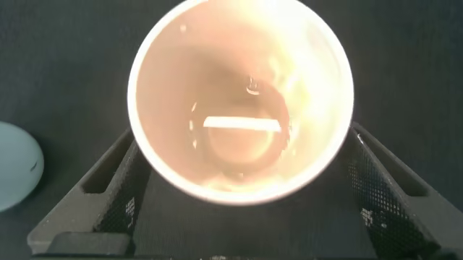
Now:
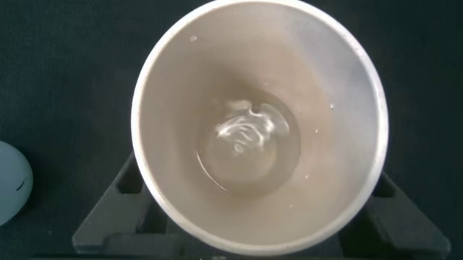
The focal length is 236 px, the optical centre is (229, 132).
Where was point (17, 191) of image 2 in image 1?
[30, 171]
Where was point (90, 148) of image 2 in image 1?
[96, 133]
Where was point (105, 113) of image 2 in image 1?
[109, 100]
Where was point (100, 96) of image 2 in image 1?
[105, 85]
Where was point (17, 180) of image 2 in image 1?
[30, 161]
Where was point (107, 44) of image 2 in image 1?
[111, 37]
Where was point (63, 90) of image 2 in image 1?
[70, 80]
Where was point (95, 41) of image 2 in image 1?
[100, 34]
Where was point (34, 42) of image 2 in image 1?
[42, 36]
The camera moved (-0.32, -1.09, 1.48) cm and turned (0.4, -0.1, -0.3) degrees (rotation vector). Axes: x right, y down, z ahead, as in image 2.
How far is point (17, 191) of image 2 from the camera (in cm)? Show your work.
In image 1: (30, 171)
Lens distortion: small
Corrected for the turn = (30, 171) rotated by (-0.4, 0.1, 0.3) degrees = (30, 172)
Disparity in y = 172 - 191 = -19 px
Pixels from centre = 172 - 132 = 40 px
Depth = (focal length × move down - pixels from centre × move ahead) / disparity = (236 × (-1.09) - 40 × 1.48) / (-19) = (-257.24 - 59.2) / (-19) = -316.44 / (-19) = 16.7 cm
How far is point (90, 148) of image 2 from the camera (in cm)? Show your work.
In image 1: (96, 133)
Lens distortion: small
Corrected for the turn = (96, 133) rotated by (-0.4, 0.1, 0.3) degrees = (97, 134)
Disparity in y = 134 - 148 = -14 px
Pixels from centre = 134 - 132 = 2 px
Depth = (focal length × move down - pixels from centre × move ahead) / disparity = (236 × (-1.09) - 2 × 1.48) / (-14) = (-257.24 - 2.96) / (-14) = -260.2 / (-14) = 18.6 cm
